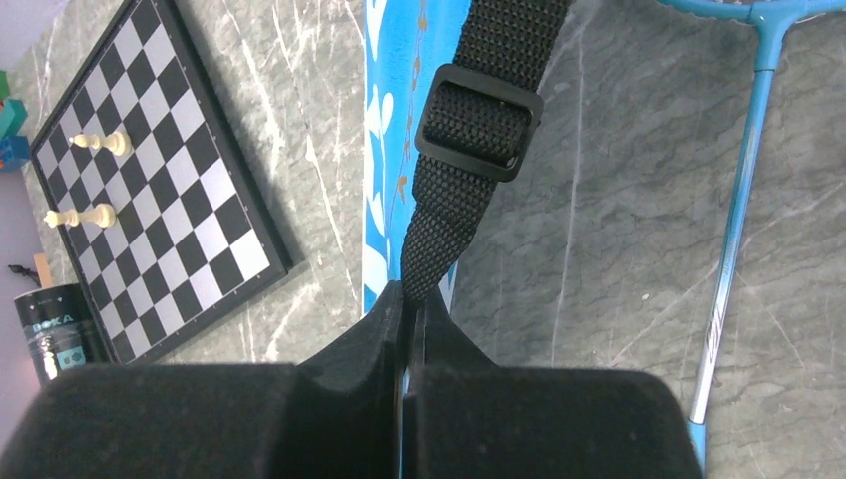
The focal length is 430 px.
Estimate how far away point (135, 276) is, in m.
0.460
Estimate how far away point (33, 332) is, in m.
0.491
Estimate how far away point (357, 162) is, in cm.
33.9
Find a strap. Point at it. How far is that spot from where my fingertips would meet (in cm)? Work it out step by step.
Where the fingertips would meet: at (414, 292), depth ≈ 14.9 cm
Strap: at (480, 119), depth ≈ 10.7 cm
Forward = object depth − fingertip depth = 10.7 − 14.9 = -4.2 cm
Right of the fingertips ≈ 1.8 cm
Down from the fingertips ≈ -4.8 cm
Straight-line distance = √(forward² + right² + down²) = √((-4.2)² + 1.8² + (-4.8)²) = 6.6 cm
